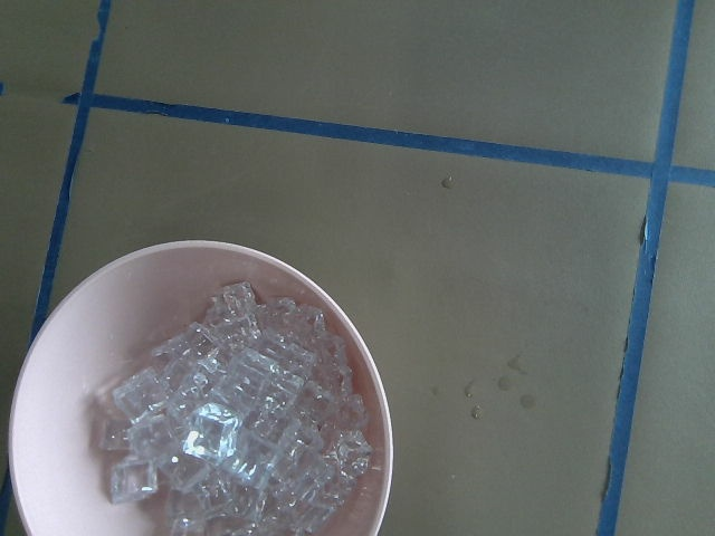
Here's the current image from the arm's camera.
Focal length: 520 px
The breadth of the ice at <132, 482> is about 1.1 inches.
